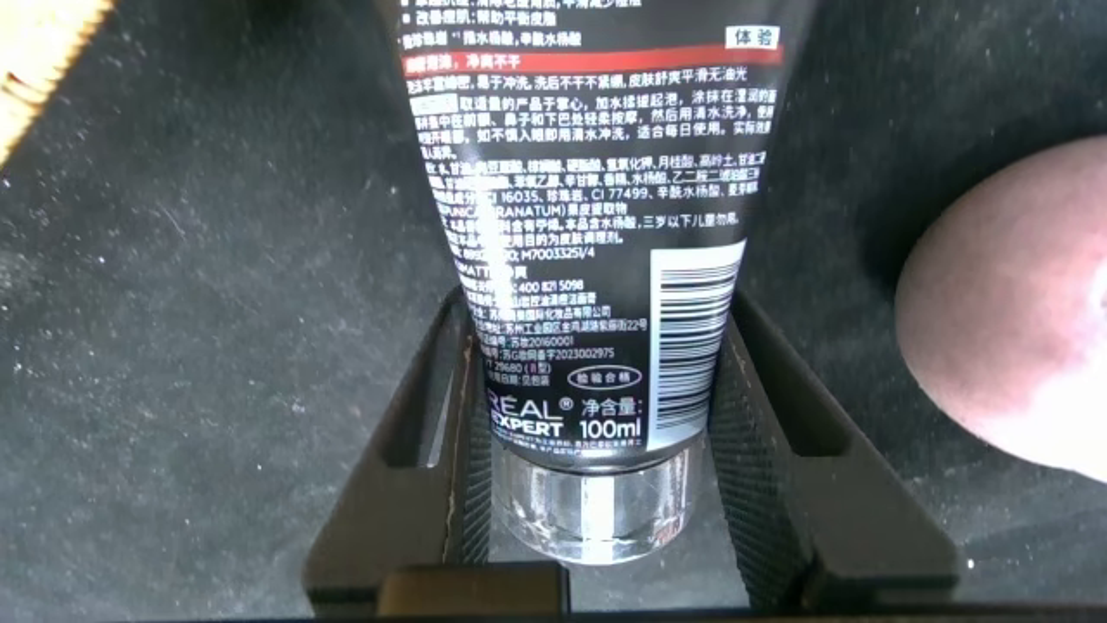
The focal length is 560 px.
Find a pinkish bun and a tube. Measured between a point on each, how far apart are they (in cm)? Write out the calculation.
Pinkish bun: at (1021, 329), depth: about 9.6 cm
Tube: at (588, 173), depth: about 7.7 cm
Offset across the image: about 8.0 cm
Depth offset = 9.6 - 7.7 = 1.9 cm
Total distance = sqrt(offset across the image^2 + depth offset^2) = sqrt(8.0^2 + 1.9^2) = 8.2 cm
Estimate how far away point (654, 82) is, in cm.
7.1
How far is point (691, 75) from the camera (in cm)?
7.1
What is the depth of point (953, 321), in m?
0.106
